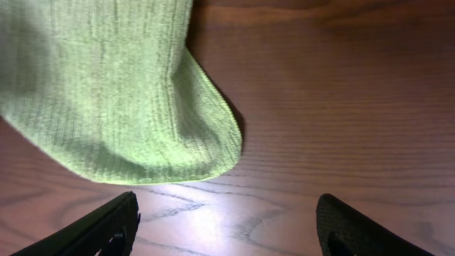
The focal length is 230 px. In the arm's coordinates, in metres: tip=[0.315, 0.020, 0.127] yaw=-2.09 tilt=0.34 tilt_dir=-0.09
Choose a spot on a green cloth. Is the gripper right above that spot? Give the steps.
Green cloth: pixel (111, 99)
Spot straight below the gripper: (246, 144)
Error right in the picture ≈ -0.144 m
Error up in the picture ≈ 0.044 m
Picture right, in the arm's axes = (cos(yaw), sin(yaw)) = (cos(-2.09), sin(-2.09)) = (-0.496, -0.868)
Picture up, in the arm's axes = (-sin(yaw), cos(yaw)) = (0.868, -0.496)
Move = error right × picture right + error up × picture up = -0.144 × (-0.496, -0.868) + 0.044 × (0.868, -0.496) = (0.110, 0.103) m
Target = tip + move = (0.315, 0.020) + (0.110, 0.103) = (0.425, 0.123) m
Length of the move = √(0.110² + 0.103²) = 0.151 m
Lined up (within 0.02 m)? 0.151 ≥ 0.02, so no
